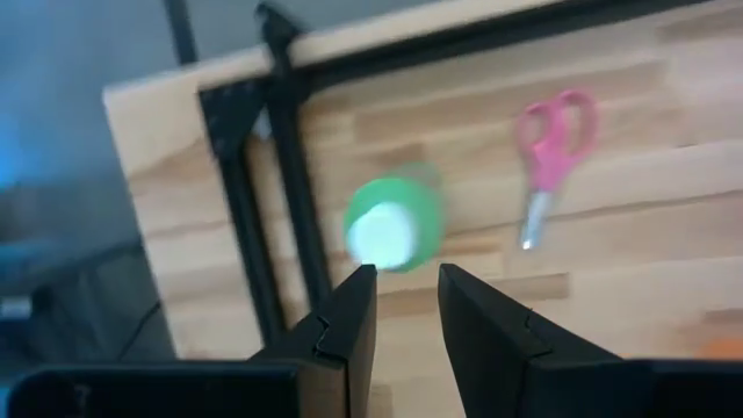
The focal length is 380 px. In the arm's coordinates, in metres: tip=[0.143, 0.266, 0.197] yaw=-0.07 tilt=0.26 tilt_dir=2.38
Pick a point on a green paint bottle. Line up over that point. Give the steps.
Green paint bottle: pixel (392, 225)
Going straight down, the gripper lands at: (425, 229)
Error right in the image ≈ -0.013 m
Error up in the image ≈ 0.004 m
Image right, in the arm's axes = (cos(yaw), sin(yaw)) = (cos(-0.07), sin(-0.07)) = (0.998, -0.070)
Image up, in the arm's axes = (-sin(yaw), cos(yaw)) = (0.070, 0.998)
Move = error right × image right + error up × image up = -0.013 × (0.998, -0.070) + 0.004 × (0.070, 0.998) = (-0.013, 0.005) m
Target = tip + move = (0.143, 0.266) + (-0.013, 0.005) = (0.130, 0.271) m
Length of the move = √((-0.013)² + 0.005²) = 0.014 m
Lined up before the move (within 0.02 m)? 0.014 < 0.02, so yes
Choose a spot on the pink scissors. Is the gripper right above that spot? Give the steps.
Pink scissors: pixel (548, 146)
Going straight down, the gripper lands at: (425, 229)
Error right in the image ≈ 0.084 m
Error up in the image ≈ 0.035 m
Image right, in the arm's axes = (cos(yaw), sin(yaw)) = (cos(-0.07), sin(-0.07)) = (0.998, -0.070)
Image up, in the arm's axes = (-sin(yaw), cos(yaw)) = (0.070, 0.998)
Move = error right × image right + error up × image up = 0.084 × (0.998, -0.070) + 0.035 × (0.070, 0.998) = (0.086, 0.029) m
Target = tip + move = (0.143, 0.266) + (0.086, 0.029) = (0.229, 0.295) m
Length of the move = √(0.086² + 0.029²) = 0.091 m
Lined up (within 0.02 m)? 0.091 ≥ 0.02, so no
